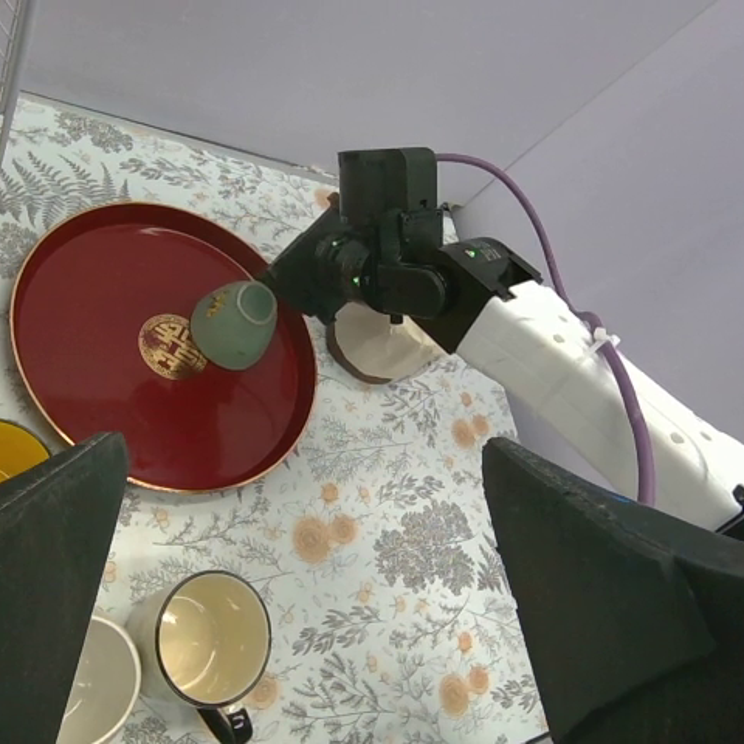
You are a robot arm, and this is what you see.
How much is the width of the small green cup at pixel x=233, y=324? Approx. 8.4 cm.
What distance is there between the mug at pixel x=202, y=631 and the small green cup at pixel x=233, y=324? Approx. 27.5 cm.
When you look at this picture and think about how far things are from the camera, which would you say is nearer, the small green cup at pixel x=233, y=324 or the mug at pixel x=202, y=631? The mug.
